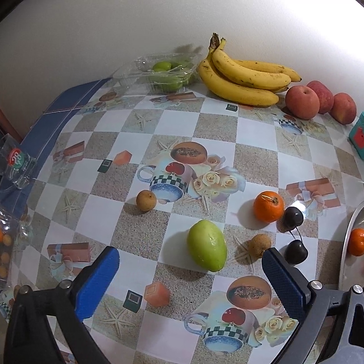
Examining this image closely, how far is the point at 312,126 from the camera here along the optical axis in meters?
0.252

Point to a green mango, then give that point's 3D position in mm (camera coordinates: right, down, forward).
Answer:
(207, 249), at (23, 61, 146)

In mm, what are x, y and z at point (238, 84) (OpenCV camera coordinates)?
(103, -187, 275)

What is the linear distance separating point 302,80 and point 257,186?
33.1 centimetres

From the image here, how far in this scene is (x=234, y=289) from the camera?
0.152 m

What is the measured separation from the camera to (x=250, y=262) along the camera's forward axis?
0.164 metres

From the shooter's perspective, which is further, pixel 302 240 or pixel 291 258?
pixel 302 240

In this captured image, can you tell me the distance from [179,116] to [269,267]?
26.5 cm

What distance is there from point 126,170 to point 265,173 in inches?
7.66

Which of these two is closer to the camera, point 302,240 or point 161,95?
point 302,240

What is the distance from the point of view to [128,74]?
0.328 metres

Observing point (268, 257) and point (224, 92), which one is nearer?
point (268, 257)

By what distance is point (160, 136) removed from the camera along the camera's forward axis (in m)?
0.267

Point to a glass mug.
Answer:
(12, 165)

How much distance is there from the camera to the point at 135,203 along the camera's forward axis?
21.6 cm

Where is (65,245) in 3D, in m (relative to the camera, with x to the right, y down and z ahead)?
(-0.172, 0.087, 0.196)

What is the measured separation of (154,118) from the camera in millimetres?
290

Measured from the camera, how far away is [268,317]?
127mm

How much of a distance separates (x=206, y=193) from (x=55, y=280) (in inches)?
9.97
